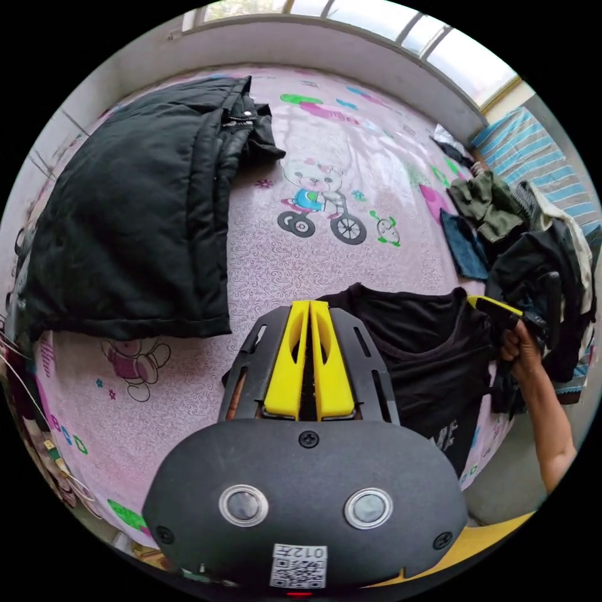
[request] From where this photo was taken, how far away is pixel column 266, row 278 in m? Use a full sentence.
[reply] Pixel column 266, row 278 appears at a camera distance of 0.24 metres.
[request] Pixel column 192, row 274 and pixel column 448, row 216: which is further from the camera? Use a full sentence.
[reply] Of pixel column 192, row 274 and pixel column 448, row 216, the more remote from the camera is pixel column 448, row 216.
[request] Depth estimate for pixel column 402, row 403, please. (Unit: m) Use a full sentence.
[reply] From the lens, pixel column 402, row 403 is about 0.24 metres away.
[request] Can you tell if pixel column 348, row 377 is more than 0.1 metres away from the camera?
[reply] no
[request] Is pixel column 288, row 416 nearer the camera than pixel column 315, row 250 is?
[reply] yes
[request] Between pixel column 448, row 216 and pixel column 288, row 416, what's the distance in m? Use a full sentence.
[reply] The direct distance between pixel column 448, row 216 and pixel column 288, row 416 works out to 0.60 metres.
